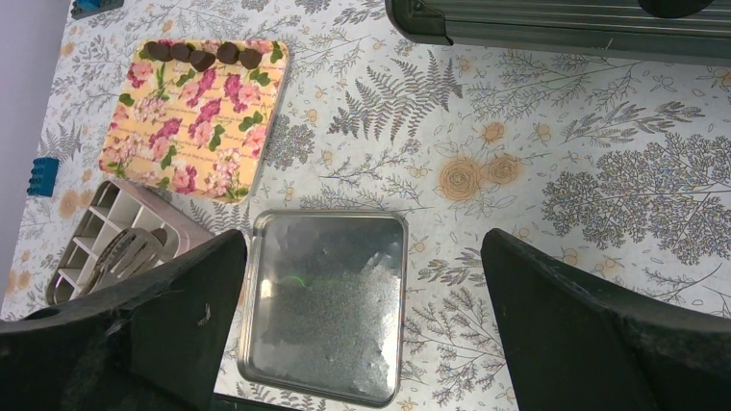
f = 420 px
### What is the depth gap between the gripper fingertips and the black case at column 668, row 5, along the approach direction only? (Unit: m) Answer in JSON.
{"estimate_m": 0.123}

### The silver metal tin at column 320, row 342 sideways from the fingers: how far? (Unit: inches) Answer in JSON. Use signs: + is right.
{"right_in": -1.8}

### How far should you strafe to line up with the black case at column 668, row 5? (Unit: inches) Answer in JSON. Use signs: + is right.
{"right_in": 6.1}

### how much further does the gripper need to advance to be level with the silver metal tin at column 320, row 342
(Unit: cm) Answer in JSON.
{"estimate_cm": 7.2}

